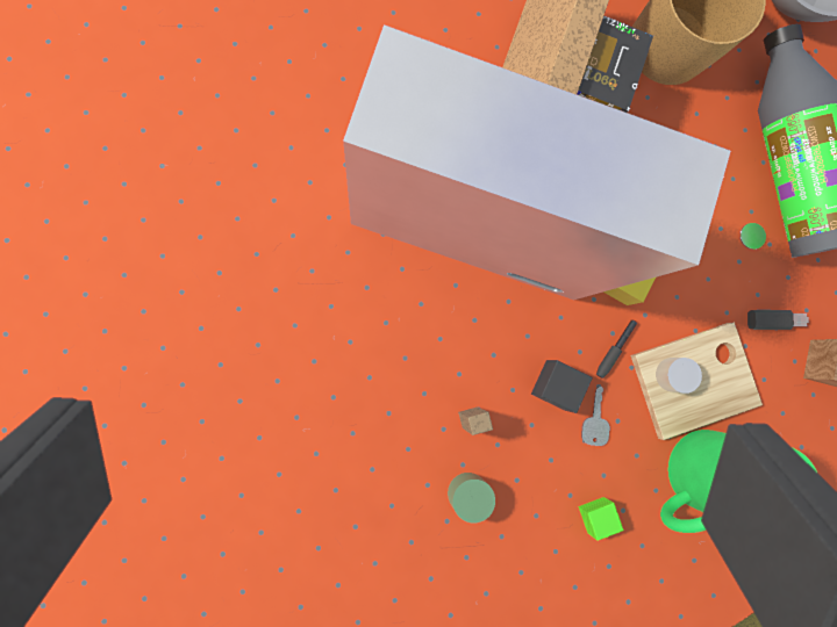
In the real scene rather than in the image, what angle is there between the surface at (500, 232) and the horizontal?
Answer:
90°
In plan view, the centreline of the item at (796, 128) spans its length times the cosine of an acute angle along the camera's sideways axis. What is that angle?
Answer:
79°
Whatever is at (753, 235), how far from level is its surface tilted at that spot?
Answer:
0°
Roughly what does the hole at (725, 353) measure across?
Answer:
2 cm
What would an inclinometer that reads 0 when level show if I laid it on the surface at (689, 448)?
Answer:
90°
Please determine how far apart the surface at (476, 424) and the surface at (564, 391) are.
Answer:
8 cm
